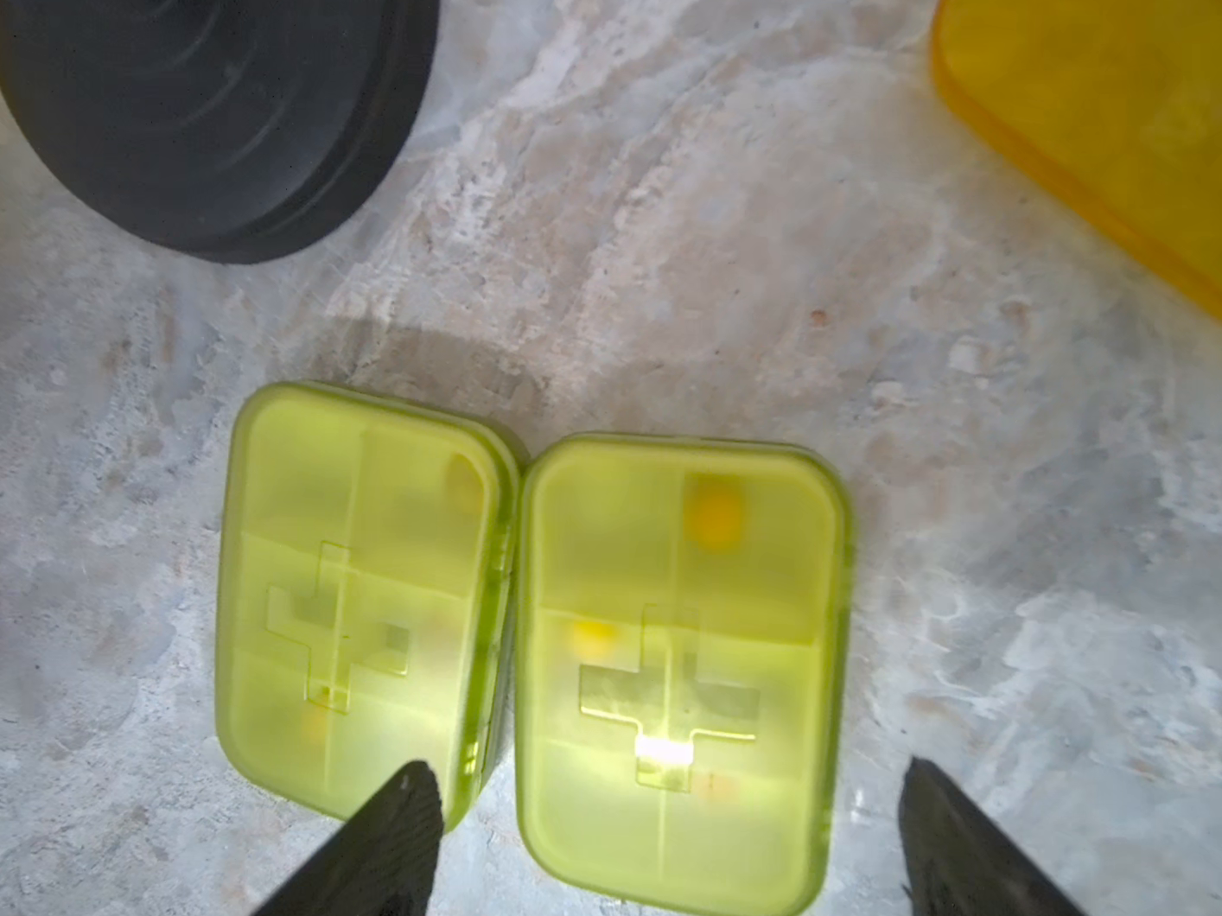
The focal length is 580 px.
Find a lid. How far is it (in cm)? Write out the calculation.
Pixel: (687, 543)
Opposite edges: (517, 667), (840, 689)
Span in pixels = sqrt((840 - 517)^2 + (689 - 667)^2) = 324 px
Physical span: about 7.0 cm
Depth = focal length * physical span / span in pixels = 580 * 7.0 / 324 = 12.5 cm
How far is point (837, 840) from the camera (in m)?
0.144
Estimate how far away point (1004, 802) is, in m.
0.134
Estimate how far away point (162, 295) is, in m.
0.160
